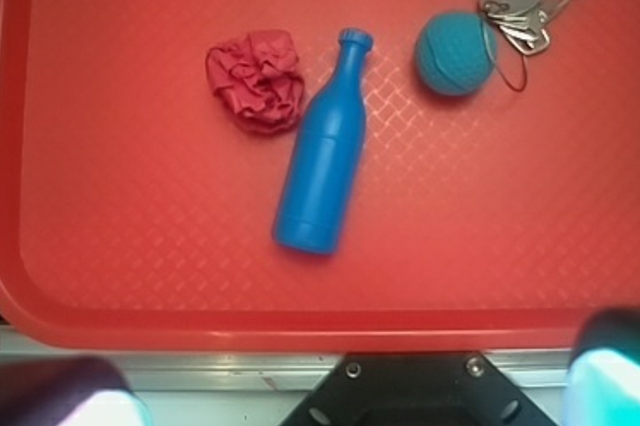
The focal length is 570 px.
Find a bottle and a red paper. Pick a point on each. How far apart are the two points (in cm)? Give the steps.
Bottle: pixel (325, 146), depth ≈ 27.2 cm
Red paper: pixel (257, 81), depth ≈ 27.0 cm
Offset across the image ≈ 4.5 cm
Depth offset = 27.2 - 27.0 = 0.2 cm
Distance = sqrt(offset across the image^2 + depth offset^2) = sqrt(4.5^2 + 0.2^2) = 4.5 cm
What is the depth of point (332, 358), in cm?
29.7
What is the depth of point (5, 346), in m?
0.30
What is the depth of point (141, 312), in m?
0.29
